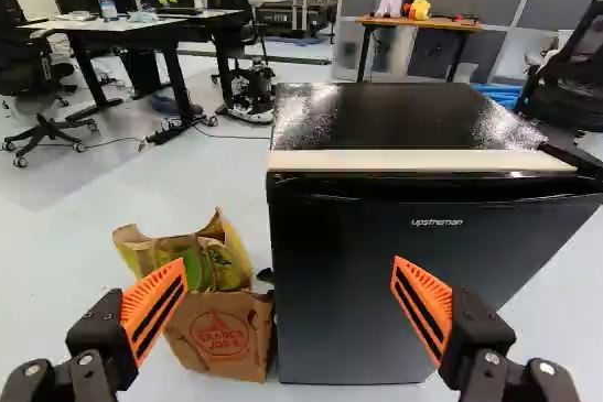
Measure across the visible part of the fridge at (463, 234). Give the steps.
Physical size ≈ 44.0 cm
Opposite edges: (270, 234), (573, 234)
Size in the image = 573 - 270 = 303 px
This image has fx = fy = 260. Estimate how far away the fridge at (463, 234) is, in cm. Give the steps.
Depth = focal length * physical size / size in the image = 260 * 44.0 / 303 = 37.8 cm
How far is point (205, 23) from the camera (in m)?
1.649
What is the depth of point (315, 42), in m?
5.207
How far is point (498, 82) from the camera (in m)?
2.648
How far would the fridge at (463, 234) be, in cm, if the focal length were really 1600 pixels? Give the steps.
Depth = focal length * physical size / size in the image = 1600 * 44.0 / 303 = 232.3 cm
